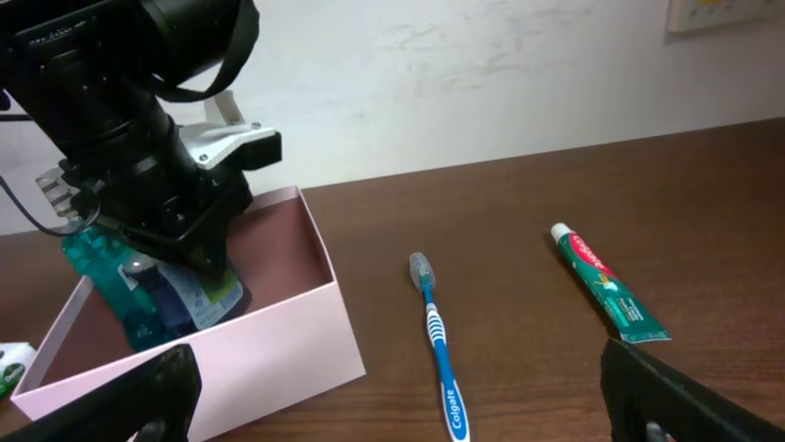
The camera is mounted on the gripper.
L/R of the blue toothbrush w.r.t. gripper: Right
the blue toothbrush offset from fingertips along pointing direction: 246 mm
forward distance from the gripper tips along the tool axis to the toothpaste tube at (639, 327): 154 mm
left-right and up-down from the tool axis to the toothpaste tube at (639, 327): 178 mm to the right / 116 mm down
